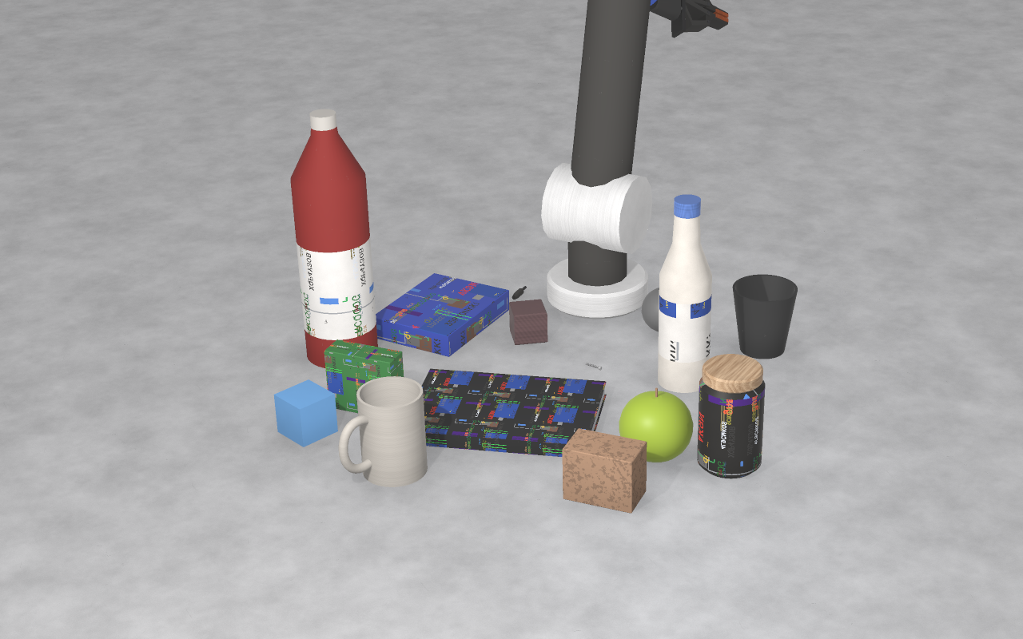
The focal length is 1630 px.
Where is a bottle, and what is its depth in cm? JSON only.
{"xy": [684, 303], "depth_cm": 184.3}
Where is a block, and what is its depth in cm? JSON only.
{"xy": [528, 322], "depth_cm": 200.1}
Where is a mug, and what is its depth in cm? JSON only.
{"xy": [388, 432], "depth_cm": 169.9}
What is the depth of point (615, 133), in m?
2.011
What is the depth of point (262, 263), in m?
2.254
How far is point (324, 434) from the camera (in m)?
1.825
